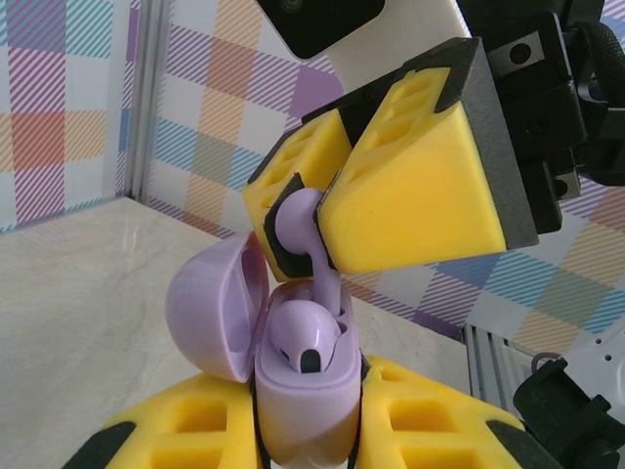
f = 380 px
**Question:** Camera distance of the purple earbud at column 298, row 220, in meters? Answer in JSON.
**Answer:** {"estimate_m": 0.082}

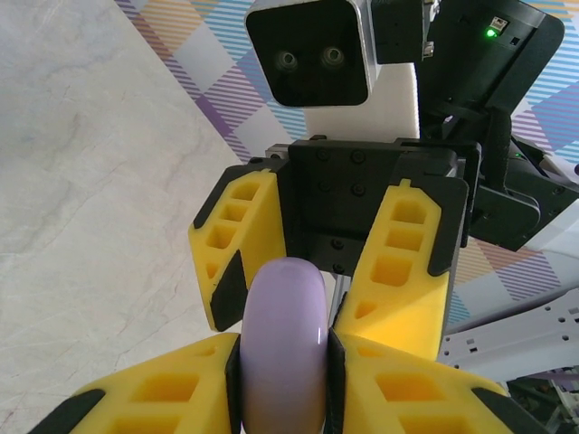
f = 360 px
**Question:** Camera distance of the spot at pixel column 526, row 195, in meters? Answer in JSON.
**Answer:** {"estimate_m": 0.221}

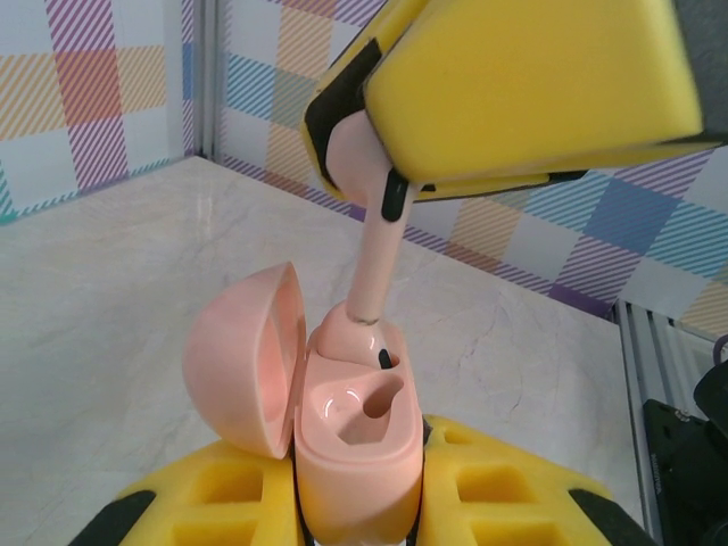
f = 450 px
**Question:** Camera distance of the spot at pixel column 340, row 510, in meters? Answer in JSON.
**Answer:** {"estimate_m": 0.062}

